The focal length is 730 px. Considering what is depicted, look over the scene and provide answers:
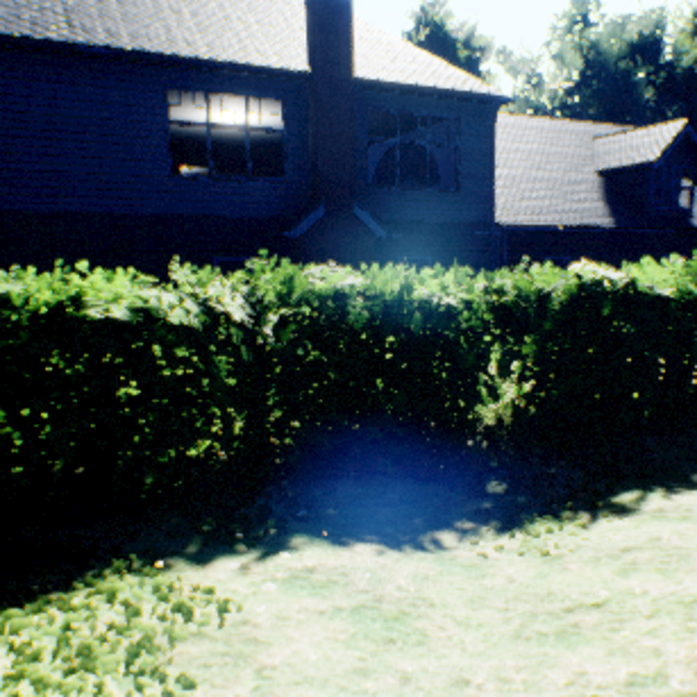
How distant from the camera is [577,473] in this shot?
904 cm

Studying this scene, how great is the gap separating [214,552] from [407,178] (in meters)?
26.2

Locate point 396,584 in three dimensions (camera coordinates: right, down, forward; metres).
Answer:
(0.39, 1.88, 5.70)

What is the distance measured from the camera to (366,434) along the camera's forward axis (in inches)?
331

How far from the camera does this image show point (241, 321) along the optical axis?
26.5 ft

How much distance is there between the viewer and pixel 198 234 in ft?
57.1

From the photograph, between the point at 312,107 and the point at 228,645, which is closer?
the point at 228,645

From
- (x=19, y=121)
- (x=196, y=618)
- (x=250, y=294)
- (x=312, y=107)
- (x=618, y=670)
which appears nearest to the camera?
(x=618, y=670)

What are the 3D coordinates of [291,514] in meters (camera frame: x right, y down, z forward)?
(-0.53, 1.61, 7.02)

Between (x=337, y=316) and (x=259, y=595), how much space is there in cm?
390

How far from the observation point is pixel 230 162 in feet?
103

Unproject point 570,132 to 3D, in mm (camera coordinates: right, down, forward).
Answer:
(8391, -8065, 26968)

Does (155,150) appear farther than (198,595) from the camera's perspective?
Yes

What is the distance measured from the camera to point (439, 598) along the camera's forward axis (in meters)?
5.49

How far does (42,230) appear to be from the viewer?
16.1 m

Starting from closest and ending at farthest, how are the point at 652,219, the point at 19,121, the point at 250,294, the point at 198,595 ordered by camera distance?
the point at 198,595, the point at 250,294, the point at 19,121, the point at 652,219

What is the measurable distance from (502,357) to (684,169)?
751 inches

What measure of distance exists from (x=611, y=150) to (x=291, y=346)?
68.4ft

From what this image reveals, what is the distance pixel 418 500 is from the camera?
26.5 feet

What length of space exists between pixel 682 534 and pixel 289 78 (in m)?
14.4

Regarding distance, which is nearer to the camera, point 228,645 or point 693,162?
point 228,645

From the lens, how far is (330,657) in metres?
4.53

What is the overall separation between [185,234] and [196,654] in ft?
45.1
